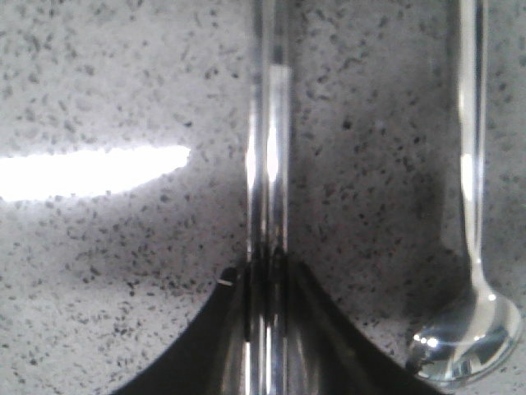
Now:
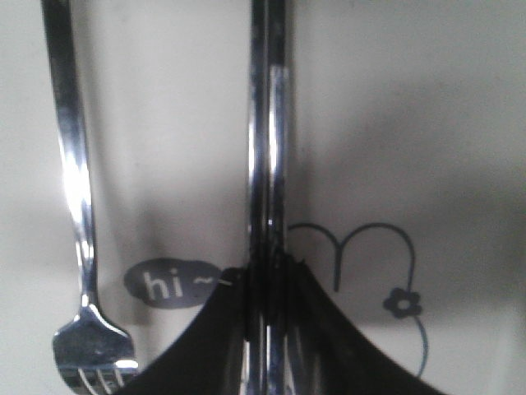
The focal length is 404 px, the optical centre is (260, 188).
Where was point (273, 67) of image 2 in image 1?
moved
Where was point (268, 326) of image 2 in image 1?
moved
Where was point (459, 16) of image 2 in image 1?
out of view
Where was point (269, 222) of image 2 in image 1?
moved
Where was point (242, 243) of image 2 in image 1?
moved
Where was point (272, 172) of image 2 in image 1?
moved
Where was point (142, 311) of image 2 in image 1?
out of view
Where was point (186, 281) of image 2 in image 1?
out of view
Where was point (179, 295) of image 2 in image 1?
out of view
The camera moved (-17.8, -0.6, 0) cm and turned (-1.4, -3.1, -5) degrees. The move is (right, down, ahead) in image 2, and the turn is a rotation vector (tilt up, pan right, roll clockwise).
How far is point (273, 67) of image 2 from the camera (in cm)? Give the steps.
Same point in image 1: it moved, so can't triangulate
Depth ≈ 10.3 cm
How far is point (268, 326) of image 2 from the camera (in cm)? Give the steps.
Same point in image 1: it moved, so can't triangulate
Depth ≈ 12.1 cm
